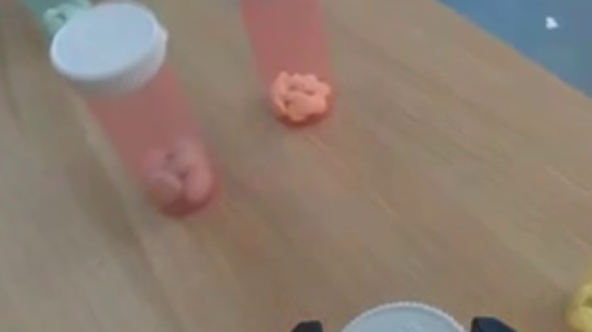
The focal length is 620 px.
- I'm wondering whether the pink bottle at (110, 45) is less wide than 50 mm.
= Yep
- I need the length of the pink bottle at (110, 45). [millimetres] Leave out the unit.
= 65
- What depth would a depth sensor at the camera report for the pink bottle at (110, 45)? [millimetres] Leave out the unit.
= 146
